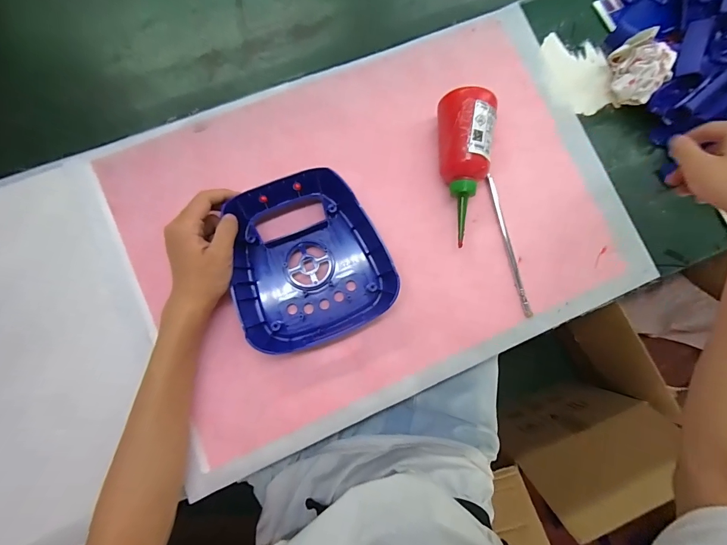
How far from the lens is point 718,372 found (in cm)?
31.8

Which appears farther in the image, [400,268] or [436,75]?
[436,75]

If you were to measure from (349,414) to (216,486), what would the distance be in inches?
6.14

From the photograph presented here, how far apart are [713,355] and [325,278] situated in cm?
38.0

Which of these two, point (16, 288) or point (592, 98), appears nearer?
point (16, 288)

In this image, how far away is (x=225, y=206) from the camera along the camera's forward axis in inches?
14.28

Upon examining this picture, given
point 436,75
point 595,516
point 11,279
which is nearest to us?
point 11,279

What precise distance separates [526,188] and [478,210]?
7.8cm

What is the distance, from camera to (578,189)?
1.457 feet

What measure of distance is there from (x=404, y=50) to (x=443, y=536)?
582mm

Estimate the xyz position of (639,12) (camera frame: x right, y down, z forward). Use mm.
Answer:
(391, -368, 496)

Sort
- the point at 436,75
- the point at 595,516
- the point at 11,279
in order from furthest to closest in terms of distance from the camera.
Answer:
1. the point at 595,516
2. the point at 436,75
3. the point at 11,279

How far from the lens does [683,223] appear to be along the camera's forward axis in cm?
43.4

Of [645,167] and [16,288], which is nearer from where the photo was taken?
[16,288]

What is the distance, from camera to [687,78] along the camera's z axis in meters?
0.44

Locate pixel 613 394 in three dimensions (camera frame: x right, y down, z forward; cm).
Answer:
(66.2, 32.2, 92.7)

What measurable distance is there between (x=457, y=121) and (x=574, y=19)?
0.27m

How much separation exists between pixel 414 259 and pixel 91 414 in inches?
17.36

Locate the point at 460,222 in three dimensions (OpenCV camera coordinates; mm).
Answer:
(112, -58, 403)

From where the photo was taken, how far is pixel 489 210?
43.1 cm

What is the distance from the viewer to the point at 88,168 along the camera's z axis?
0.40 metres

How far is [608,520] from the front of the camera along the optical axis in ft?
2.22

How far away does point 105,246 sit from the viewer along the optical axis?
0.40 metres
